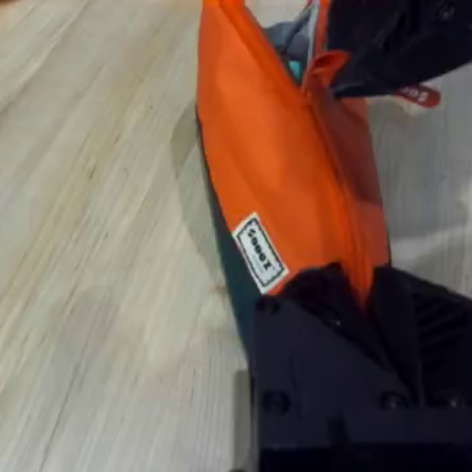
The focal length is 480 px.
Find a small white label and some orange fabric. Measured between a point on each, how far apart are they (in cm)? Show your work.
Small white label: at (268, 269), depth ≈ 23.0 cm
Orange fabric: at (286, 137), depth ≈ 22.2 cm
Offset across the image ≈ 6.3 cm
Depth offset = 23.0 - 22.2 = 0.8 cm
Total distance = sqrt(offset across the image^2 + depth offset^2) = sqrt(6.3^2 + 0.8^2) = 6.4 cm
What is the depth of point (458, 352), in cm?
12.6
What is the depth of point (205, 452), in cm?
23.1
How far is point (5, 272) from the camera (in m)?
0.28
